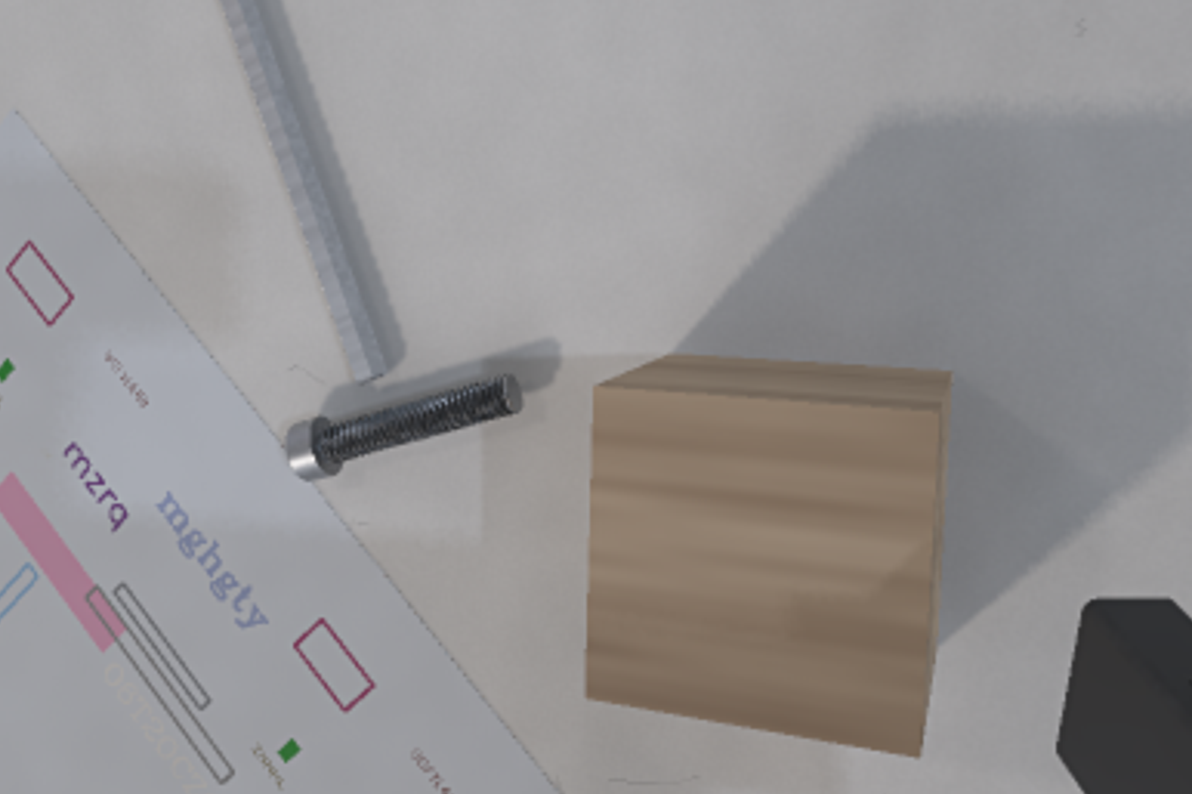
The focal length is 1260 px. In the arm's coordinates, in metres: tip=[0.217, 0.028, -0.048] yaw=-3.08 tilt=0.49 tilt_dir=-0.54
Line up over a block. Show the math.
Block: at (770, 545)
Spot straight below the gripper: (598, 572)
Error right in the image ≈ 0.019 m
Error up in the image ≈ 0.005 m
Image right, in the arm's axes = (cos(yaw), sin(yaw)) = (cos(-3.08), sin(-3.08)) = (-0.998, -0.062)
Image up, in the arm's axes = (-sin(yaw), cos(yaw)) = (0.062, -0.998)
Move = error right × image right + error up × image up = 0.019 × (-0.998, -0.062) + 0.005 × (0.062, -0.998) = (-0.019, -0.006) m
Target = tip + move = (0.217, 0.028) + (-0.019, -0.006) = (0.198, 0.022) m
Distance to move = √((-0.019)² + (-0.006)²) = 0.01992 m
Already lined up (within 0.02 m)? 0.01992 < 0.02, so yes
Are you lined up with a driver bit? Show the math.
Driver bit: at (298, 171)
Spot straight below the gripper: (598, 572)
Error right in the image ≈ -0.055 m
Error up in the image ≈ 0.047 m
Image right, in the arm's axes = (cos(yaw), sin(yaw)) = (cos(-3.08), sin(-3.08)) = (-0.998, -0.062)
Image up, in the arm's axes = (-sin(yaw), cos(yaw)) = (0.062, -0.998)
Move = error right × image right + error up × image up = -0.055 × (-0.998, -0.062) + 0.047 × (0.062, -0.998) = (0.058, -0.043) m
Target = tip + move = (0.217, 0.028) + (0.058, -0.043) = (0.275, -0.015) m
Distance to move = √(0.058² + (-0.043)²) = 0.072 m
Lined up (within 0.02 m)? 0.072 ≥ 0.02, so no
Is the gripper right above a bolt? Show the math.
Bolt: at (396, 424)
Spot straight below the gripper: (598, 572)
Error right in the image ≈ -0.038 m
Error up in the image ≈ 0.010 m
Image right, in the arm's axes = (cos(yaw), sin(yaw)) = (cos(-3.08), sin(-3.08)) = (-0.998, -0.062)
Image up, in the arm's axes = (-sin(yaw), cos(yaw)) = (0.062, -0.998)
Move = error right × image right + error up × image up = -0.038 × (-0.998, -0.062) + 0.010 × (0.062, -0.998) = (0.039, -0.008) m
Target = tip + move = (0.217, 0.028) + (0.039, -0.008) = (0.256, 0.020) m
Distance to move = √(0.039² + (-0.008)²) = 0.040 m
Lined up (within 0.02 m)? 0.040 ≥ 0.02, so no
